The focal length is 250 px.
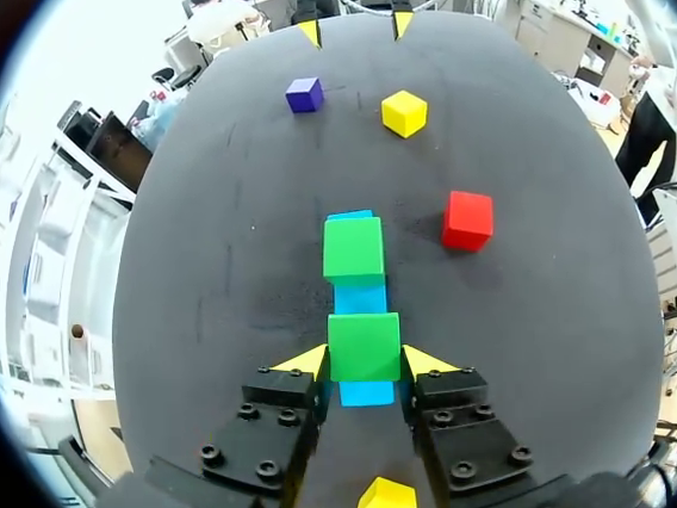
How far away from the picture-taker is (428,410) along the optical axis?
0.216ft

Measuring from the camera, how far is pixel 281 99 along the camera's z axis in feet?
0.908

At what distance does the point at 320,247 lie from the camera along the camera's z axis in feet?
0.635

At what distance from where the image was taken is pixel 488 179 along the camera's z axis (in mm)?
184

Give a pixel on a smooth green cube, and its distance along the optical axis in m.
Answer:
[364,344], 0.102 m

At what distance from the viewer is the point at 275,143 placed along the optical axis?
246 mm

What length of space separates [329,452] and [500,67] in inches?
19.64

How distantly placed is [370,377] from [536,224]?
18.3 centimetres

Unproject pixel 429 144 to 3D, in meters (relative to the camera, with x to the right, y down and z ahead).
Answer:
(0.083, -0.102, 0.207)

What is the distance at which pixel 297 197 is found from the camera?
0.214m

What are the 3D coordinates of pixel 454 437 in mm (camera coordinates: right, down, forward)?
(31, 51, 50)

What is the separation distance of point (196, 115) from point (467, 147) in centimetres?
40.5

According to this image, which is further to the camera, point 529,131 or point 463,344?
point 529,131

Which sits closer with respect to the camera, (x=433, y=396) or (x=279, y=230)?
(x=433, y=396)

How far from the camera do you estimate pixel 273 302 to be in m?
0.187

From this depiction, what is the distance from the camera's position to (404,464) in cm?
12.6

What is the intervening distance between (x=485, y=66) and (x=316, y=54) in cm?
26.5

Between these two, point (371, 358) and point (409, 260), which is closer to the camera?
point (371, 358)
